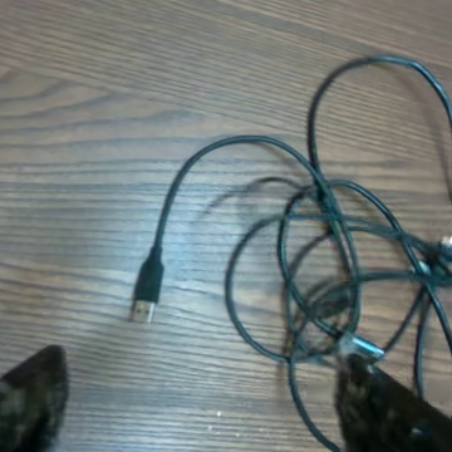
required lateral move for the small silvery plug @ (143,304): left
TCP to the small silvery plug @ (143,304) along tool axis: 0.147m
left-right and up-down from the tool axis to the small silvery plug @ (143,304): 0.042m to the left; 0.091m down
